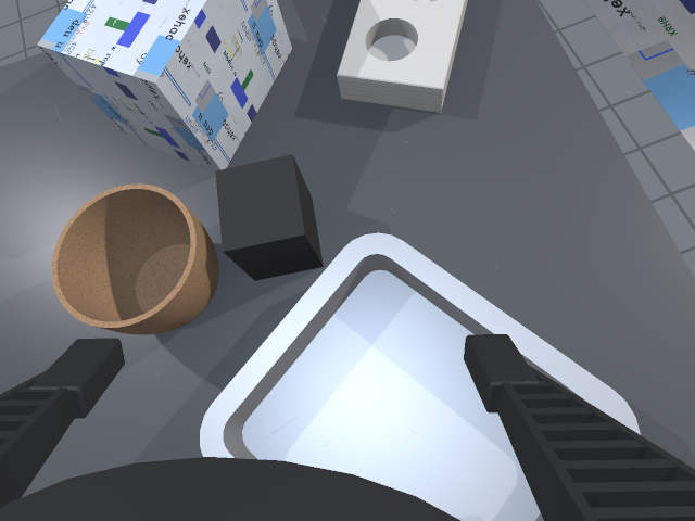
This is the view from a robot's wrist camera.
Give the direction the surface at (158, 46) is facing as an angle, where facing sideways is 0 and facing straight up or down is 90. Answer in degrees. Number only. 90
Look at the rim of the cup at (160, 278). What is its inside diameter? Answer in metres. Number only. 0.053
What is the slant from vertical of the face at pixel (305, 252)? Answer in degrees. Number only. 0
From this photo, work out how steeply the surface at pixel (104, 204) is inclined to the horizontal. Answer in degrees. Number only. 89
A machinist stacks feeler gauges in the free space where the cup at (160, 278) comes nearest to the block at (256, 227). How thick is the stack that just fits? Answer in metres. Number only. 0.008
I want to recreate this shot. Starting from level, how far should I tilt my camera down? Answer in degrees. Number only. 70
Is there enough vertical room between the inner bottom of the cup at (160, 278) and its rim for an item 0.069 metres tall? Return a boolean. false
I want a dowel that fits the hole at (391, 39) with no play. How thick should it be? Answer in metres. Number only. 0.025
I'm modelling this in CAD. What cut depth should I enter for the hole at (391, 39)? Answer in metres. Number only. 0.011
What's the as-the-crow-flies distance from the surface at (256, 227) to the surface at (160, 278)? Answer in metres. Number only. 0.068
